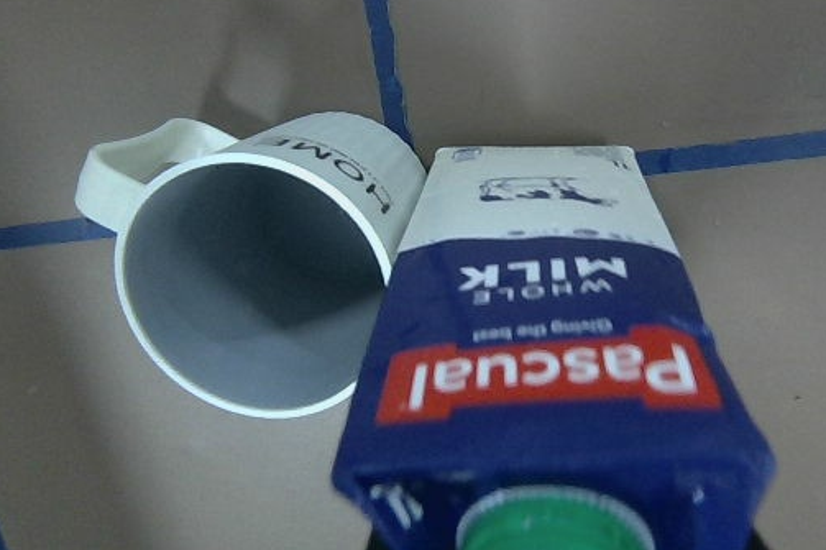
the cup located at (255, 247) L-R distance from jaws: left by 0.108 metres
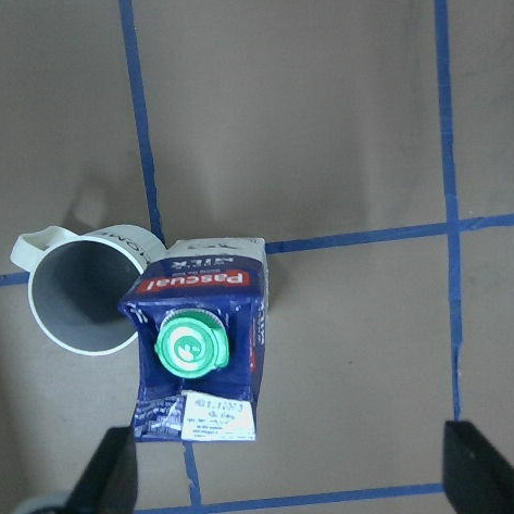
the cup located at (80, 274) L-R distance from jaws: left by 0.150 metres
